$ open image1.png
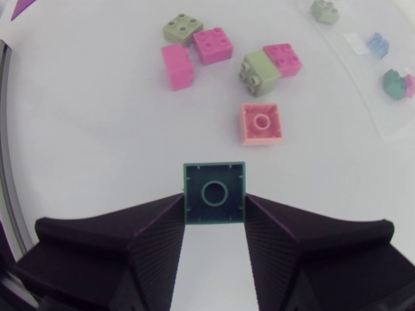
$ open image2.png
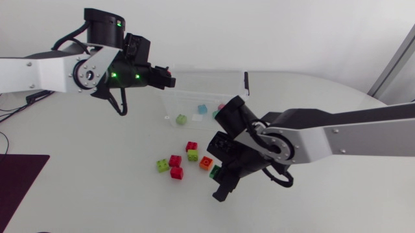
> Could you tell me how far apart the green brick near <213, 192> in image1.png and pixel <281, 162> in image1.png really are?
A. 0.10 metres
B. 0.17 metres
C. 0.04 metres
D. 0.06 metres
A. 0.10 metres
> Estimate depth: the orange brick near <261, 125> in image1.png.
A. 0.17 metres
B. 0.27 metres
A. 0.17 metres
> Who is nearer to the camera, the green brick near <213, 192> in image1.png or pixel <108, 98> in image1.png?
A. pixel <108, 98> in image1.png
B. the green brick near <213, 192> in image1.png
B. the green brick near <213, 192> in image1.png
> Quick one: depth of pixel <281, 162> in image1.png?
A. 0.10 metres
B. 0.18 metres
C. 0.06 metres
B. 0.18 metres
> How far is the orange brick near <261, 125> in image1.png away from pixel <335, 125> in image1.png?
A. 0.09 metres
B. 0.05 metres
A. 0.09 metres
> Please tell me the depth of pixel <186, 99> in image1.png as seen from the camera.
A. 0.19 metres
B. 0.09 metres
A. 0.19 metres
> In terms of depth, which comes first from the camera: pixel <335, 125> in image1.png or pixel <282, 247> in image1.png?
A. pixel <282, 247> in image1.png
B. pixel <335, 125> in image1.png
A. pixel <282, 247> in image1.png
